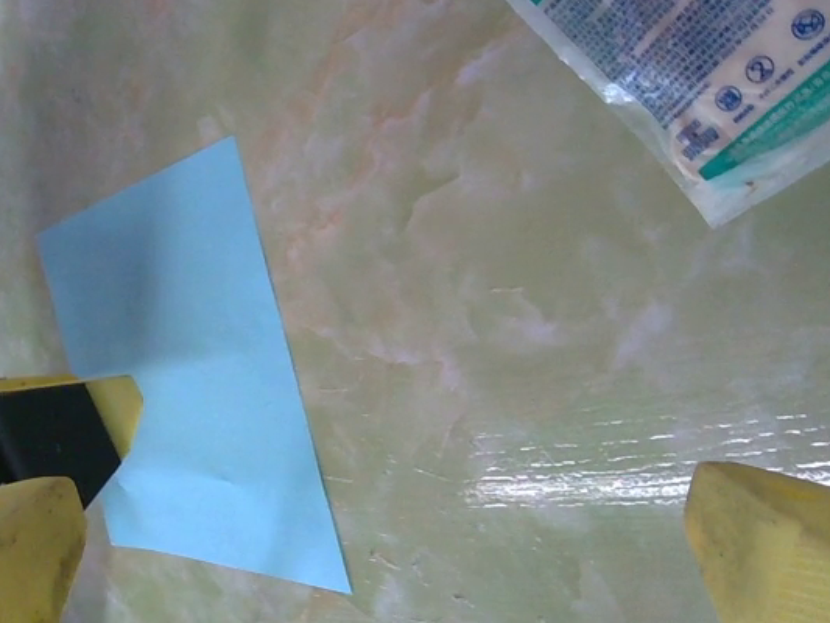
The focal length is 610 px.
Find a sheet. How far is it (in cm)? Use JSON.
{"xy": [189, 371], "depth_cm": 29.5}
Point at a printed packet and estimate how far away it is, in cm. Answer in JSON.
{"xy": [671, 28], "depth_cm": 13.9}
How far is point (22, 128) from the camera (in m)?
0.356
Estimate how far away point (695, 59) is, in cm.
13.8
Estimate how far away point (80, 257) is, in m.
0.341
